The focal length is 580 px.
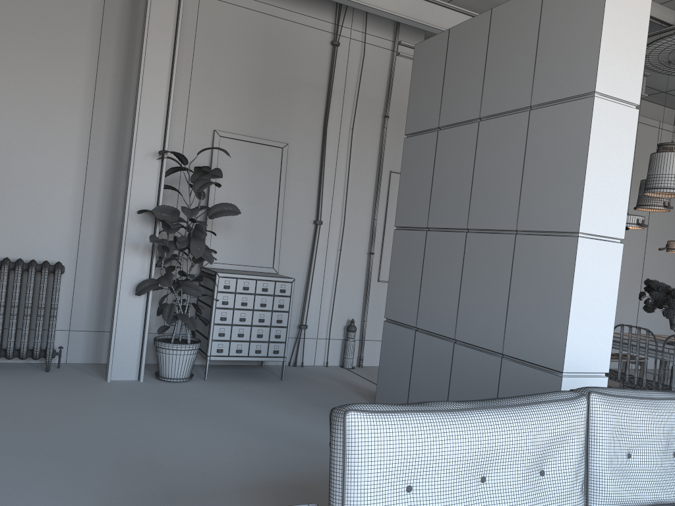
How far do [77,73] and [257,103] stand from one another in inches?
69.1

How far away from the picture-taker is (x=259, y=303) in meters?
5.66

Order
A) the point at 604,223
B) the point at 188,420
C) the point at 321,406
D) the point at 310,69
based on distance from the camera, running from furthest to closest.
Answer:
1. the point at 310,69
2. the point at 321,406
3. the point at 188,420
4. the point at 604,223

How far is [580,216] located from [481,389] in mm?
1367

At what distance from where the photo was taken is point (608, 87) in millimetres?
3425

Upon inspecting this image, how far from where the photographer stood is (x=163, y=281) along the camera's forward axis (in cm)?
489

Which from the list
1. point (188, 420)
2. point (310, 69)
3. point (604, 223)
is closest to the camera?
point (604, 223)

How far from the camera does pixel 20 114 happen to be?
5275 millimetres

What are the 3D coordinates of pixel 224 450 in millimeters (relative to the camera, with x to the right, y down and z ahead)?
(-727, 1270, 3760)

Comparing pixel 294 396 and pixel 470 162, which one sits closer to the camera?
pixel 470 162

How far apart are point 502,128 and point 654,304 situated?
289 cm

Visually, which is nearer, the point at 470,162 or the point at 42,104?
the point at 470,162

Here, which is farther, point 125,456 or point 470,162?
point 470,162

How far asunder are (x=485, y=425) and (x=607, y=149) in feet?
7.38

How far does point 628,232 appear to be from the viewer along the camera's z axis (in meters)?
8.89

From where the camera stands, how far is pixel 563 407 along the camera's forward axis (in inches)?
81.4

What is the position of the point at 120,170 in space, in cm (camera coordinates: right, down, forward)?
(-210, -80, 567)

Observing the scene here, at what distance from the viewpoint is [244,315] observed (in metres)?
5.60

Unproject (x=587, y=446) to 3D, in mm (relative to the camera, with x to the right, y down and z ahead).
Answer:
(926, 716, 2163)

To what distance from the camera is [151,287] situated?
508 cm

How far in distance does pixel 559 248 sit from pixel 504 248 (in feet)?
1.54

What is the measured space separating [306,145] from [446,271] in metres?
2.70

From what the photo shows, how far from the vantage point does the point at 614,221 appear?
3511 mm
